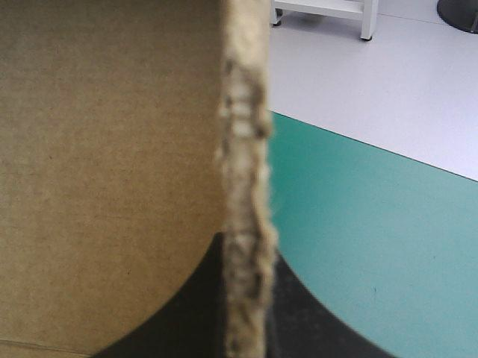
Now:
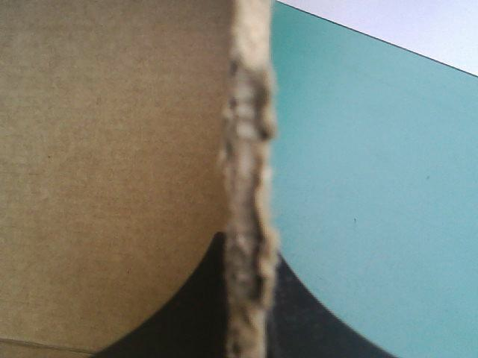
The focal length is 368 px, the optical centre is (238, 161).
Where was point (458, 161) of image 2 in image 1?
[459, 245]
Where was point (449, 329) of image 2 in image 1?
out of view
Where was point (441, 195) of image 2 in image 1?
[446, 272]
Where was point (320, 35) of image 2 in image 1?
[345, 148]
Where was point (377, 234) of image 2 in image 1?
[393, 301]
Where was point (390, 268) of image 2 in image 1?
[404, 330]
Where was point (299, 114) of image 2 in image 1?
[329, 205]
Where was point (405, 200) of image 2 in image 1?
[415, 275]
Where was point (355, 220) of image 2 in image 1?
[374, 289]
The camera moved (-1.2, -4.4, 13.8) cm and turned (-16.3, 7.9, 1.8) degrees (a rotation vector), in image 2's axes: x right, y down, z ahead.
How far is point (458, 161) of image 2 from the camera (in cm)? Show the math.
In image 1: (459, 245)
Lens distortion: small
Without the rotation = (459, 245) rotated by (16.3, -7.9, -1.8) degrees = (392, 131)
Parallax in x = 392 - 458 = -66 px
Pixels from centre = 392 - 238 = 154 px
Depth = (focal length × move right - pixels from centre × move ahead) / parallax = (368 × (-1.2) - 154 × 13.8) / (-66) = (-441.6 - 2125.2) / (-66) = -2566.8 / (-66) = 38.9 cm
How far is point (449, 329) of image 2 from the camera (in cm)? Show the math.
In image 1: out of view, so can't triangulate
Estimated depth ≈ 32.9 cm
